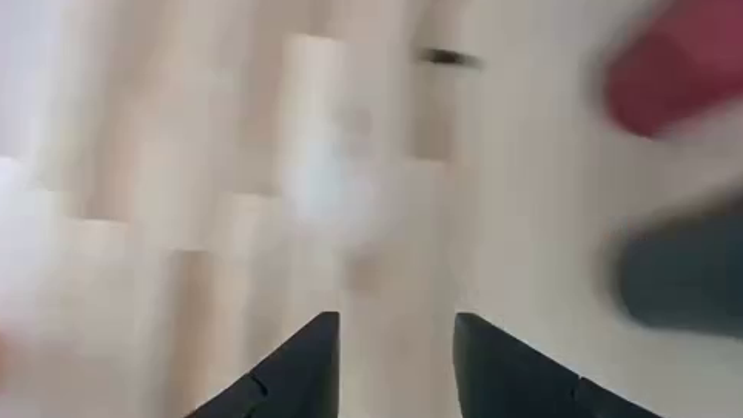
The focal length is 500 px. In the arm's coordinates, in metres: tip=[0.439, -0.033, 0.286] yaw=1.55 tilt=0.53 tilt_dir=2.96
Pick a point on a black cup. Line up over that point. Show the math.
Black cup: at (742, 270)
Going straight down, the gripper lands at: (339, 339)
Gap right in the image ≈ 0.153 m
Gap up in the image ≈ 0.025 m
Image right, in the arm's axes = (cos(yaw), sin(yaw)) = (cos(1.55), sin(1.55)) = (0.021, 1.000)
Image up, in the arm's axes = (-sin(yaw), cos(yaw)) = (-1.000, 0.021)
Move = gap right × image right + gap up × image up = 0.153 × (0.021, 1.000) + 0.025 × (-1.000, 0.021) = (-0.022, 0.154) m
Goal = tip + move = (0.439, -0.033) + (-0.022, 0.154) = (0.417, 0.121) m
Length of the move = √((-0.022)² + 0.154²) = 0.156 m
Lined up before the move (within 0.02 m)? 0.156 ≥ 0.02, so no
